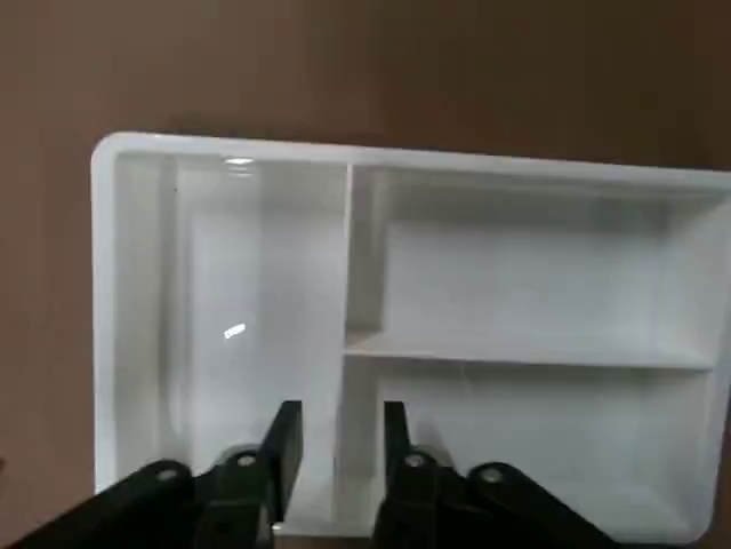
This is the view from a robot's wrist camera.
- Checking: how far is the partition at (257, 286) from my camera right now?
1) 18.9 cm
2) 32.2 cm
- 1)
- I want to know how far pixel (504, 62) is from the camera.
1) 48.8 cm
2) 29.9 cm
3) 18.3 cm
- 3)
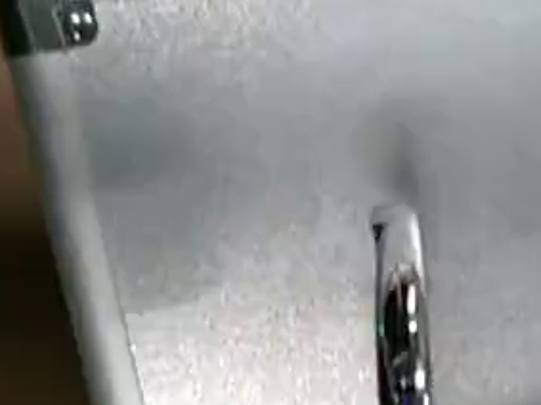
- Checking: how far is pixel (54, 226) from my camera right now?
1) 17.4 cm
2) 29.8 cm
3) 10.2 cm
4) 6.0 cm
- 1)
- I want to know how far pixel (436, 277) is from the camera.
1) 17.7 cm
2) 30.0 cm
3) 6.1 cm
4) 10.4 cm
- 1)
